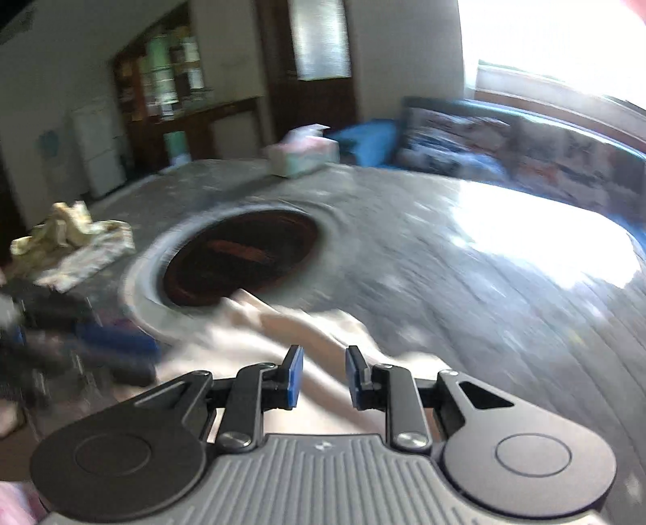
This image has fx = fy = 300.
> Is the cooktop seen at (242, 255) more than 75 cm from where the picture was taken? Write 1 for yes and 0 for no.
0
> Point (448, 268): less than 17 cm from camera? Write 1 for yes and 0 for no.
0
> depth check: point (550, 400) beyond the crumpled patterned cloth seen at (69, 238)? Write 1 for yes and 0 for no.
0
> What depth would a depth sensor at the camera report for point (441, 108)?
Somewhere near 151.0 cm.
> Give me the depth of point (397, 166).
It's about 152.6 cm away.
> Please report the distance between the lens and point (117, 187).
Depth: 342.6 cm.
